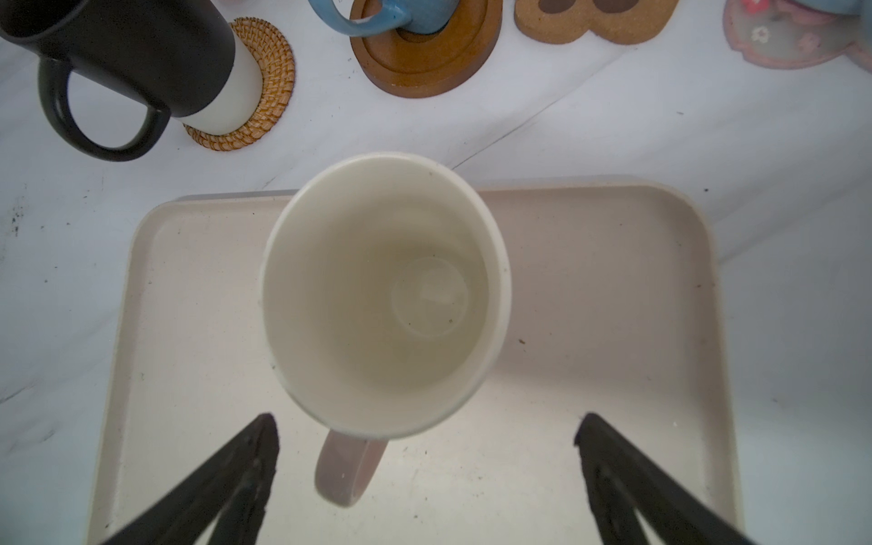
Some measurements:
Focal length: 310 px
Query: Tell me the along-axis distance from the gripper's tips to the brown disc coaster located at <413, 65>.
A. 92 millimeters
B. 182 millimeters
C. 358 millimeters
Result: B
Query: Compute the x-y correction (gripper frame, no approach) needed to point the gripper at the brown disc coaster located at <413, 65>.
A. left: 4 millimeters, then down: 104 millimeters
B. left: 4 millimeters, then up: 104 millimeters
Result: B
